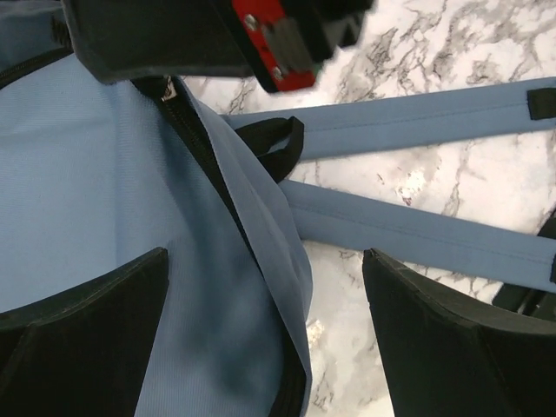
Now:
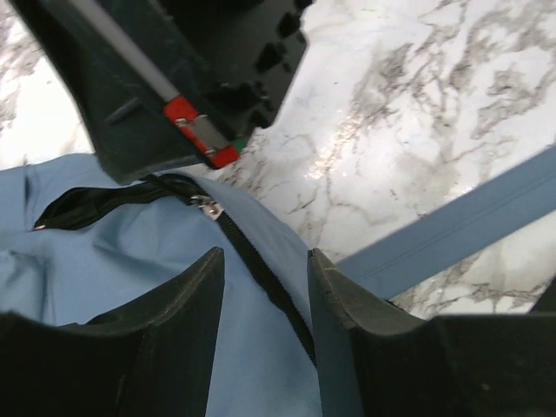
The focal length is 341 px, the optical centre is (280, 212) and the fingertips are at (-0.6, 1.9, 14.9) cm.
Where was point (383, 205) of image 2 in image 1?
[371, 189]
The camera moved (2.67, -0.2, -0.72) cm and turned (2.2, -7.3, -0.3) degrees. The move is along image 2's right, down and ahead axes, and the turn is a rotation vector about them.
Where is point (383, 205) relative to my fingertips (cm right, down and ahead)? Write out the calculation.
Match in image 1: (371, 189)
Lens distortion: small
Without the rotation = (371, 189) rotated by (-2.2, 7.3, 0.3) degrees = (419, 202)
Parallax in x = 419 - 383 = 36 px
Pixels from centre = 419 - 280 = 139 px
Depth = (focal length * move right - pixels from centre * move ahead) / parallax = (341 * 2.67 - 139 * (-0.72)) / 36 = (910.47 - (-100.08)) / 36 = 1010.55 / 36 = 28.1 cm
Right of the camera = (x - centre x) * depth / focal length = (383 - 280) * 28.1 / 341 = 8.5 cm
Down from the camera = (y - centre y) * depth / focal length = (205 - 212) * 28.1 / 341 = -0.6 cm
Offset = (right, down, depth) - fingertips = (8.5, -0.6, 28.1) - (-0.6, 1.9, 14.9) = (9.1, -2.5, 13.2) cm
Would closing now pinch that exact spot? no
